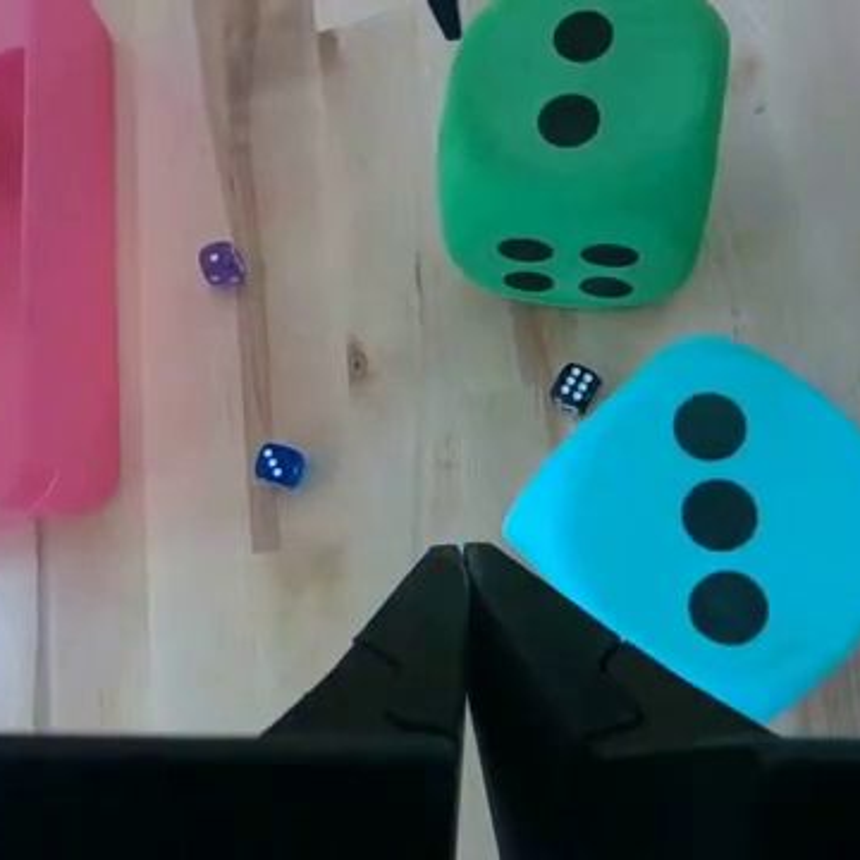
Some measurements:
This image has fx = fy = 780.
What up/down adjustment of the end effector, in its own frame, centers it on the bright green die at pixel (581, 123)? up 64 millimetres
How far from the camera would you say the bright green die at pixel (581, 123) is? approximately 213 millimetres
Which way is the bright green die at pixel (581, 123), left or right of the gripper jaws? right
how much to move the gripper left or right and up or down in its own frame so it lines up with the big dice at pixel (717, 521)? right 66 millimetres, then down 25 millimetres
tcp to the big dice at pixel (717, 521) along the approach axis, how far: approximately 67 millimetres
